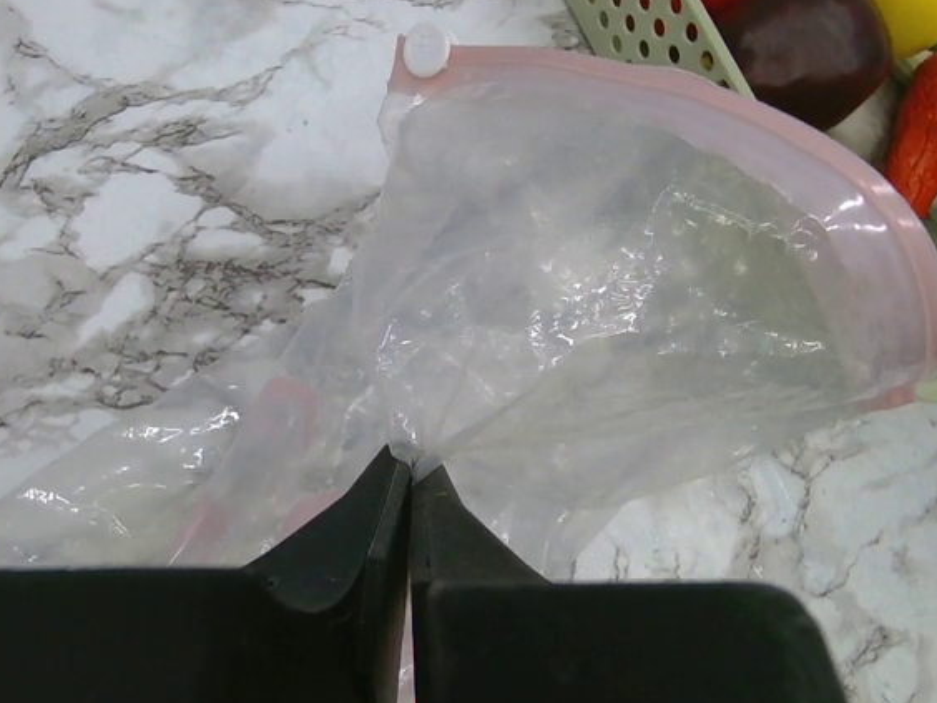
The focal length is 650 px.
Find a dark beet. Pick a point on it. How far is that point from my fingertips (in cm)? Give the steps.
Where the fingertips would meet: at (408, 469), depth ≈ 14.9 cm
Dark beet: at (806, 39), depth ≈ 27.3 cm
Ahead = object depth - fingertip depth = 27.3 - 14.9 = 12.4 cm
Right of the fingertips ≈ 16.4 cm
Down from the fingertips ≈ -16.7 cm
Straight-line distance = √(ahead² + right² + down²) = √(12.4² + 16.4² + (-16.7)²) = 26.5 cm
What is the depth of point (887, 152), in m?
0.334
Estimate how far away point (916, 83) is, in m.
0.322
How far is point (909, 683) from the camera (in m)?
0.336
